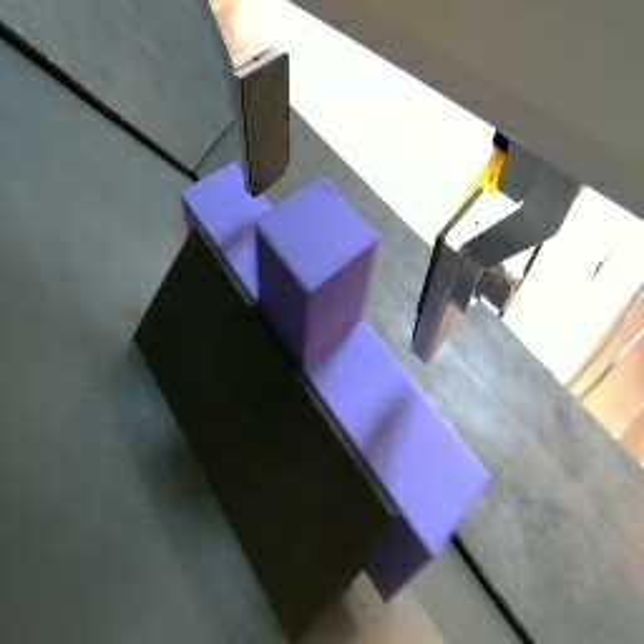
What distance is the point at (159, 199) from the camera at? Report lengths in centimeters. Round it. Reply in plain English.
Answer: The point at (159, 199) lies at roughly 34 cm from the camera.
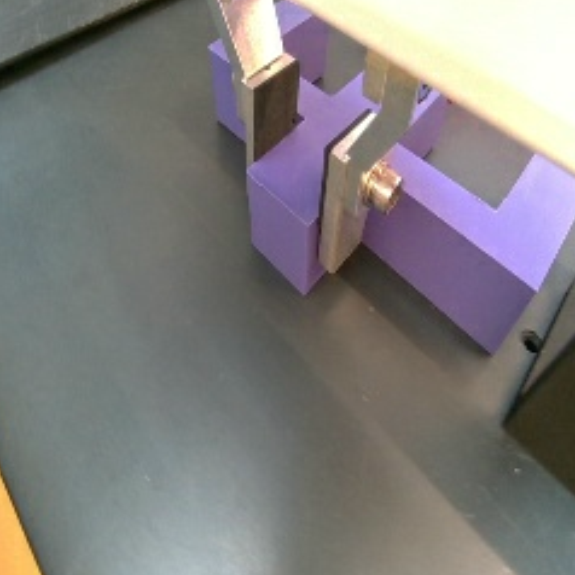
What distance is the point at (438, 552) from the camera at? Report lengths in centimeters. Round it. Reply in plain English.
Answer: The point at (438, 552) lies at roughly 11 cm from the camera.
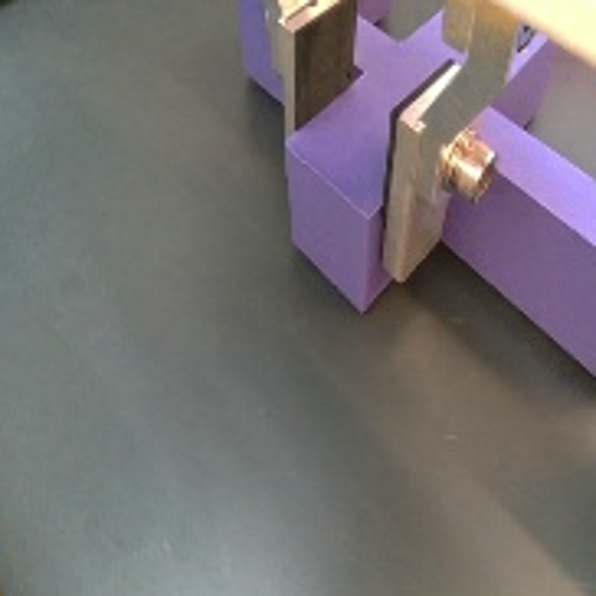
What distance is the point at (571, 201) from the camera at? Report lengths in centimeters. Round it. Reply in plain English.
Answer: The point at (571, 201) lies at roughly 14 cm from the camera.
